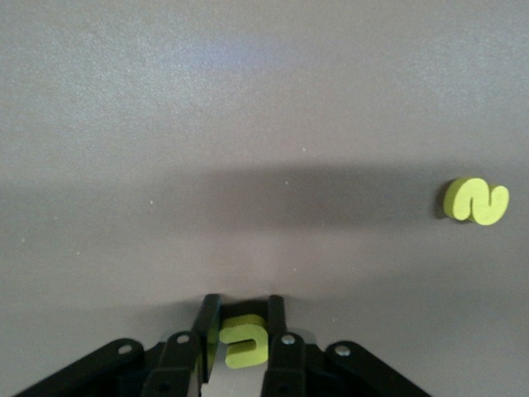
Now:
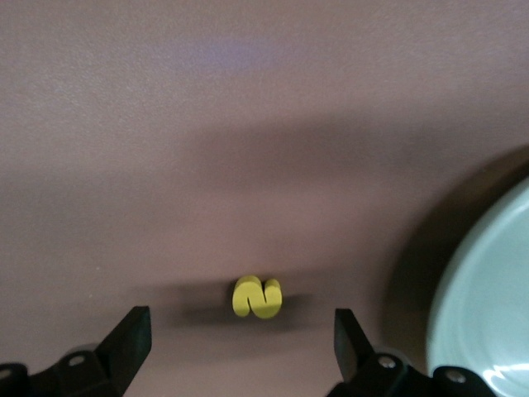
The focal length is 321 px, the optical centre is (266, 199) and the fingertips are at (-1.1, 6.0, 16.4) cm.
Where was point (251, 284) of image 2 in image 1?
[478, 182]
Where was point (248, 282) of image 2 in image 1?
[475, 179]
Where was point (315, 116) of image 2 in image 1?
out of view
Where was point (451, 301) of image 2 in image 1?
out of view
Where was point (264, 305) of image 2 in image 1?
[488, 209]
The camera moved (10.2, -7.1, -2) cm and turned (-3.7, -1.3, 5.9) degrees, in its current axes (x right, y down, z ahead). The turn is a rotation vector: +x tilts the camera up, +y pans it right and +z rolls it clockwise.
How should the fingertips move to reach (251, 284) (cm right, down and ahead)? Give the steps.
Match in image 1: (478, 182)
Lens distortion: small
With the camera's turn undone = (478, 182) rotated by (3.7, 1.3, -5.9) degrees = (486, 138)
Disparity in x = 486 - 251 = 235 px
Pixels from centre = 486 - 266 = 220 px
Depth = (focal length * move right - pixels from centre * move ahead) / disparity = (321 * 10.2 - 220 * (-2)) / 235 = (3274.2 - (-440)) / 235 = 3714.2 / 235 = 15.8 cm
Right of the camera = (x - centre x) * depth / focal length = (251 - 266) * 15.8 / 321 = -0.7 cm
Down from the camera = (y - centre y) * depth / focal length = (284 - 199) * 15.8 / 321 = 4.2 cm
From the fingertips = (right, down, depth) - fingertips = (-0.7, 4.2, 15.8) - (-1.1, 6.0, 16.4) = (0.4, -1.8, -0.6) cm
Is that point where the fingertips would close? no
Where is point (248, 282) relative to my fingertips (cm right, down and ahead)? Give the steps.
Match in image 1: (475, 179)
Lens distortion: small
With the camera's turn undone = (475, 179) rotated by (3.7, 1.3, -5.9) degrees = (483, 135)
Disparity in x = 483 - 248 = 235 px
Pixels from centre = 483 - 266 = 217 px
Depth = (focal length * move right - pixels from centre * move ahead) / disparity = (321 * 10.2 - 217 * (-2)) / 235 = (3274.2 - (-434)) / 235 = 3708.2 / 235 = 15.8 cm
Right of the camera = (x - centre x) * depth / focal length = (248 - 266) * 15.8 / 321 = -0.9 cm
Down from the camera = (y - centre y) * depth / focal length = (282 - 199) * 15.8 / 321 = 4.1 cm
From the fingertips = (right, down, depth) - fingertips = (-0.9, 4.1, 15.8) - (-1.1, 6.0, 16.4) = (0.2, -1.9, -0.6) cm
Is that point where the fingertips would close? no
